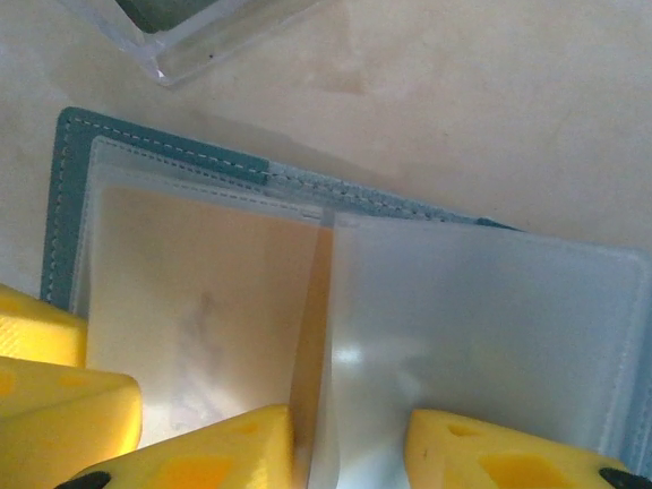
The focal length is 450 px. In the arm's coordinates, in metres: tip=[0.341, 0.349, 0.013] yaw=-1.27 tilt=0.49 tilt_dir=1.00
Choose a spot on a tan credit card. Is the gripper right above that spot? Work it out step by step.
Tan credit card: pixel (194, 299)
Spot straight below the gripper: (365, 426)
Error right in the image ≈ -0.037 m
Error up in the image ≈ 0.026 m
Image right, in the arm's axes = (cos(yaw), sin(yaw)) = (cos(-1.27), sin(-1.27)) = (0.296, -0.955)
Image up, in the arm's axes = (-sin(yaw), cos(yaw)) = (0.955, 0.296)
Move = error right · image right + error up · image up = -0.037 · (0.296, -0.955) + 0.026 · (0.955, 0.296) = (0.014, 0.043) m
Target = tip + move = (0.341, 0.349) + (0.014, 0.043) = (0.355, 0.392) m
Length of the move = √(0.014² + 0.043²) = 0.045 m
Lined up (within 0.02 m)? 0.045 ≥ 0.02, so no
